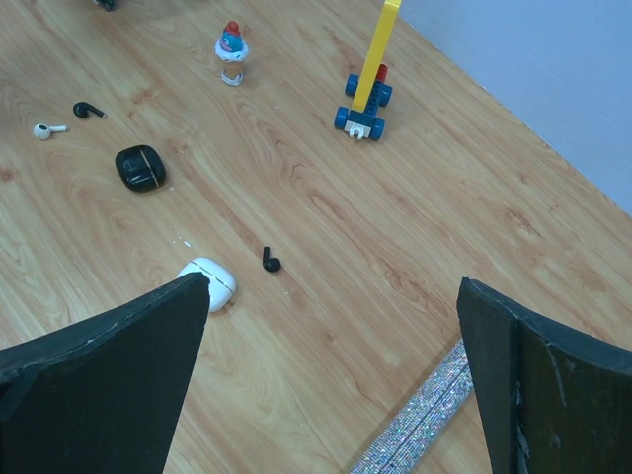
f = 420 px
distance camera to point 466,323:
13.4 cm.
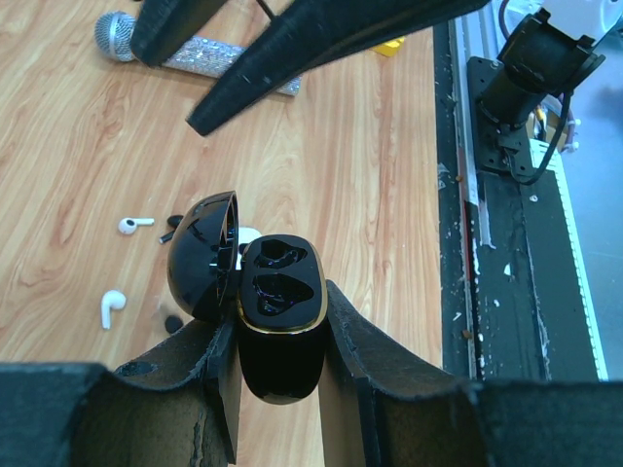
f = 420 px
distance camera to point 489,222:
47.8 cm.
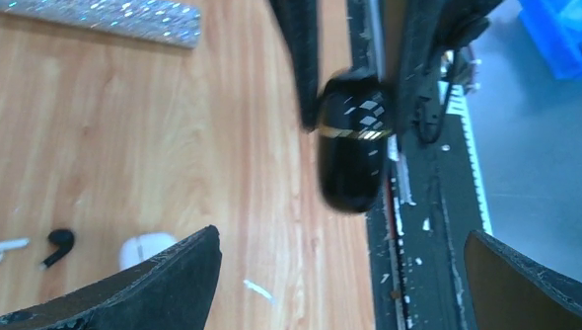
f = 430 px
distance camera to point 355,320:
38.8 cm.
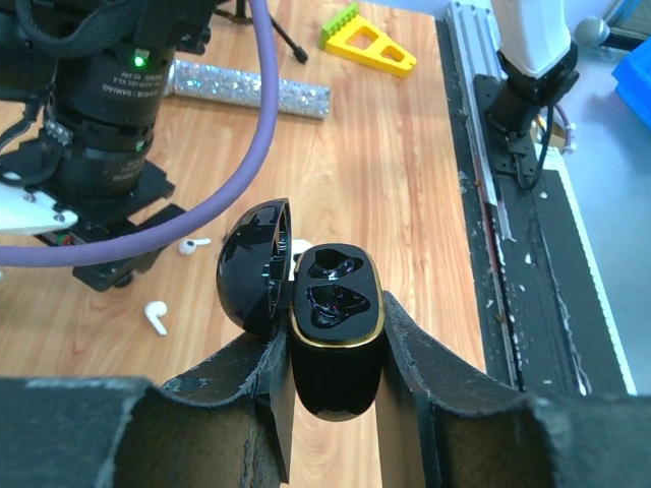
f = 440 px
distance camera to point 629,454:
3.1 cm.
